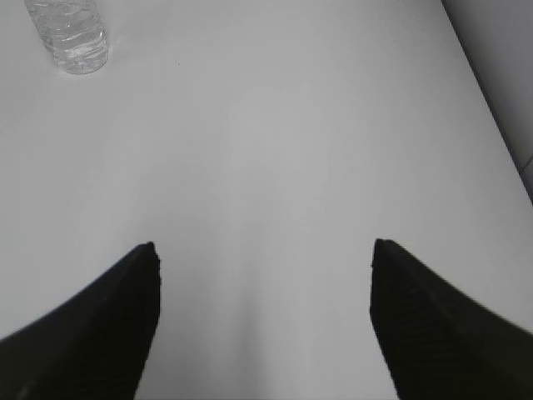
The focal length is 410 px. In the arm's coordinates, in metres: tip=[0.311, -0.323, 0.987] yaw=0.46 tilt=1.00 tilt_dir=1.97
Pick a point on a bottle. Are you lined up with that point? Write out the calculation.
Bottle: pixel (71, 34)
Where the gripper would land if lowered vertically: (229, 384)
Gap right in the image ≈ -0.189 m
Gap up in the image ≈ 0.351 m
Image right, in the arm's axes = (cos(yaw), sin(yaw)) = (cos(0.46), sin(0.46)) = (0.896, 0.444)
Image up, in the arm's axes = (-sin(yaw), cos(yaw)) = (-0.444, 0.896)
Move = gap right × image right + gap up × image up = -0.189 × (0.896, 0.444) + 0.351 × (-0.444, 0.896) = (-0.325, 0.231) m
New position = tip + move = (0.311, -0.323) + (-0.325, 0.231) = (-0.014, -0.092) m
Distance to move = √((-0.325)² + 0.231²) = 0.399 m
Lined up (within 0.02 m)? 0.399 ≥ 0.02, so no
